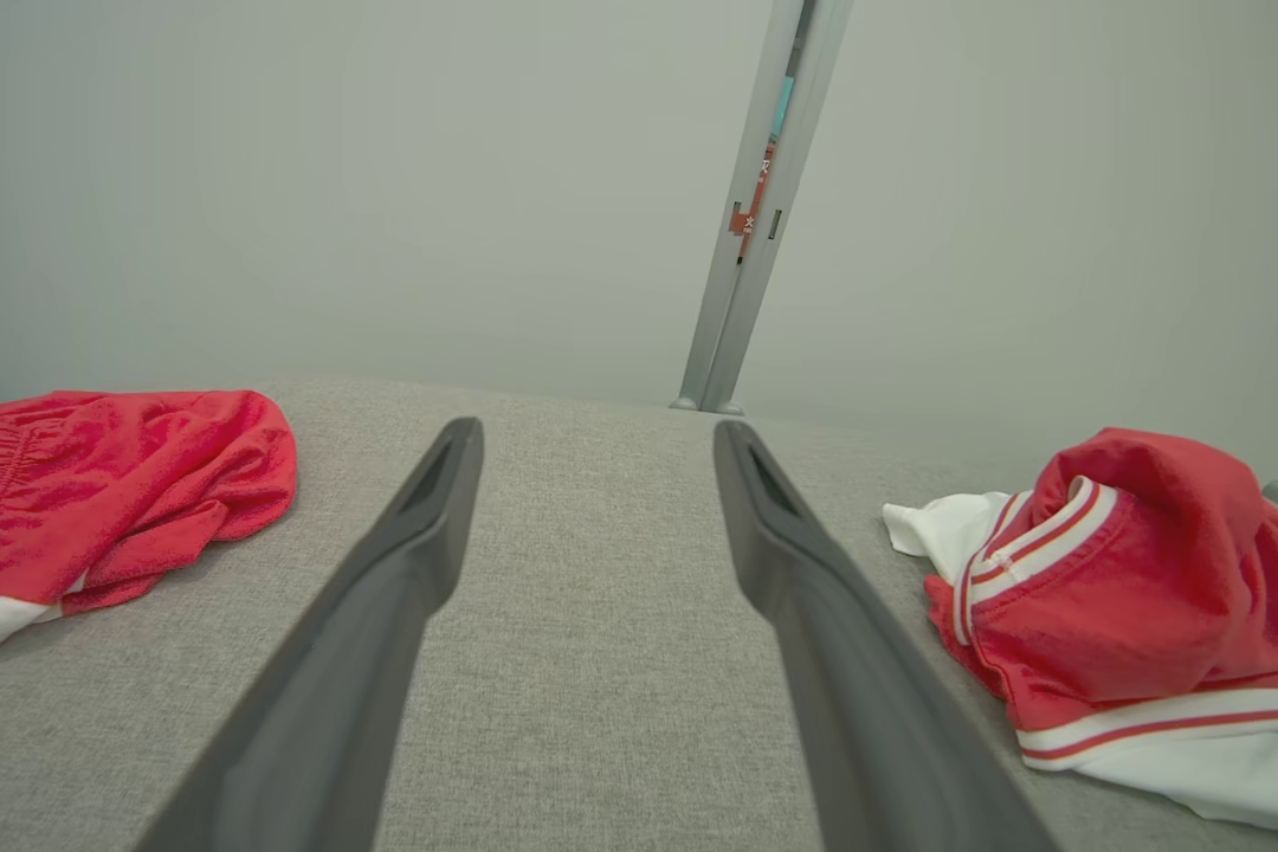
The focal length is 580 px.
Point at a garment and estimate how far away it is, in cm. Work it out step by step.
Position in the image: (1127, 589)
Edges: (1107, 430), (1107, 779)
Apparent size = 779 - 430 = 349 px
Real size ≈ 14.6 cm
Distance = focal length × real size / apparent size = 580 × 14.6 / 349 = 24.3 cm
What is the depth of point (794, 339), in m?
0.75
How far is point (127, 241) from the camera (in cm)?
67.6
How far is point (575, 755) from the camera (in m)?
0.21
